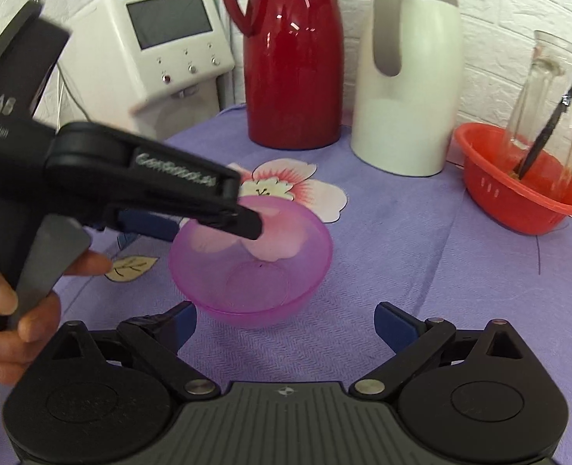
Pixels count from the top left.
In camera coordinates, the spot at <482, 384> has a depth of 4.8 cm.
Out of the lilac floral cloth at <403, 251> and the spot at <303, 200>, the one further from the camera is the spot at <303, 200>.
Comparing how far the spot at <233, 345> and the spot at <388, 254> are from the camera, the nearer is the spot at <233, 345>.
